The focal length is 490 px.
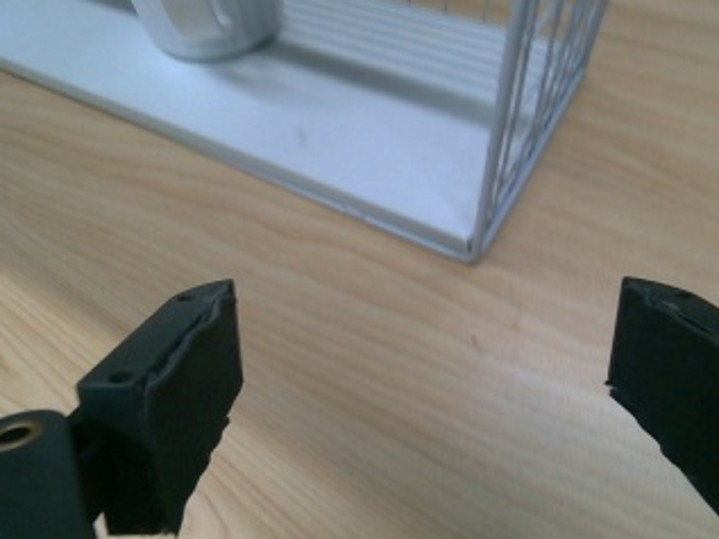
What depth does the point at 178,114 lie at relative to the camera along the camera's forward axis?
25.8cm

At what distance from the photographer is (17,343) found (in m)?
0.204

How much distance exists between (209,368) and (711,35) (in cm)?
35.7

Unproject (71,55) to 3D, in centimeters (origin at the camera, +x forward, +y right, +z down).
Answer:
(29.5, -16.9, -12.6)

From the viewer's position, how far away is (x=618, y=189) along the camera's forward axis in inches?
8.94

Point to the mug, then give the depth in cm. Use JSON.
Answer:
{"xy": [207, 23], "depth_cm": 27.1}

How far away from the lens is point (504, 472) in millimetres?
161

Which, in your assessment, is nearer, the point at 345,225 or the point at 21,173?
the point at 345,225

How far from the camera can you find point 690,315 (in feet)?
0.250

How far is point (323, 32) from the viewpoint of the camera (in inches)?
11.42

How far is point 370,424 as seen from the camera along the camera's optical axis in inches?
6.84

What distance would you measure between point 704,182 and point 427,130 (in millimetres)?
134

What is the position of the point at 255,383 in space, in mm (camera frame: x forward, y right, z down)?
(186, -39, 43)

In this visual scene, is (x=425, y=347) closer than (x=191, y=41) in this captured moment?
Yes

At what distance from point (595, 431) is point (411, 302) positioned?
82 mm

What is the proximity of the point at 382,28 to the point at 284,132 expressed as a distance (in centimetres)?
10.1

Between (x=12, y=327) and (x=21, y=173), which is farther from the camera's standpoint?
(x=21, y=173)

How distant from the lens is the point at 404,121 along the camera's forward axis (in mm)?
241
